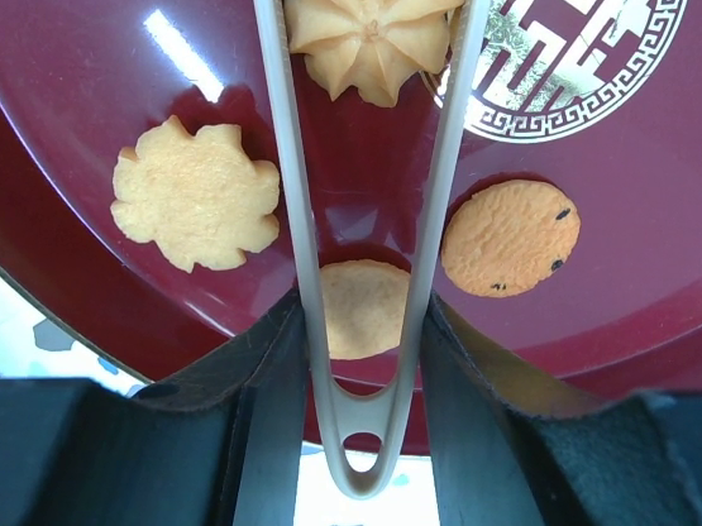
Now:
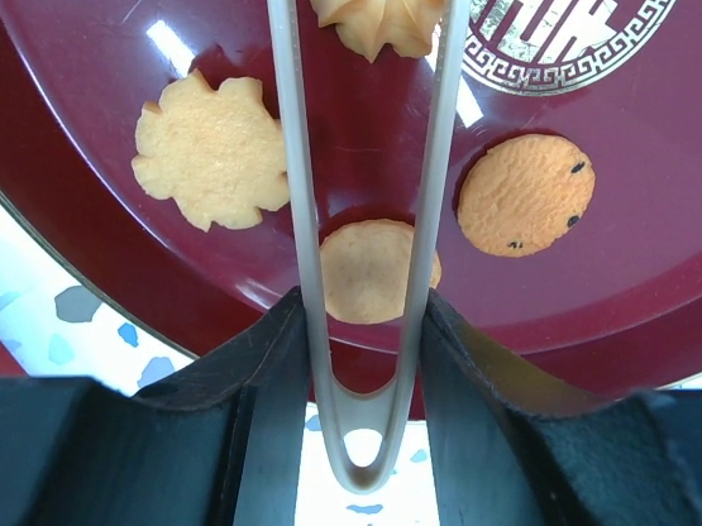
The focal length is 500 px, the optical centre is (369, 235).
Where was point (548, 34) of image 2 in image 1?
[535, 84]
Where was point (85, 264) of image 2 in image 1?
[60, 300]
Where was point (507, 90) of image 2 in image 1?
[493, 137]
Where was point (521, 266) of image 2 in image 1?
[505, 305]
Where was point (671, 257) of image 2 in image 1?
[655, 297]
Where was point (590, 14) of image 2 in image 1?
[578, 65]
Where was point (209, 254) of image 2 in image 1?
[189, 289]
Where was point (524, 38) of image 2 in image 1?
[511, 87]
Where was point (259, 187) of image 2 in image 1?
[241, 230]
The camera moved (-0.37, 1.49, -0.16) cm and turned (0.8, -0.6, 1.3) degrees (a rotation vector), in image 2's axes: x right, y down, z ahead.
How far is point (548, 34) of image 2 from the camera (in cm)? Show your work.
Same point in image 1: (535, 84)
Lens distortion: small
With the camera's turn undone = (535, 84) rotated by (-0.8, 0.6, -1.3) degrees = (537, 87)
Parallax in y = 87 - 34 = 53 px
Pixels from centre = 87 - 235 = -148 px
Depth = (focal length * move down - pixels from centre * move ahead) / parallax = (500 * 1.49 - (-148) * (-0.16)) / 53 = (745 - 23.68) / 53 = 721.32 / 53 = 13.6 cm
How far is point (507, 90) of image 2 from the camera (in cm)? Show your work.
Same point in image 1: (493, 137)
Lens distortion: small
With the camera's turn undone = (493, 137) rotated by (-0.8, 0.6, -1.3) degrees = (496, 141)
Parallax in y = 141 - 90 = 51 px
Pixels from centre = 141 - 235 = -94 px
Depth = (focal length * move down - pixels from centre * move ahead) / parallax = (500 * 1.49 - (-94) * (-0.16)) / 51 = (745 - 15.04) / 51 = 729.96 / 51 = 14.3 cm
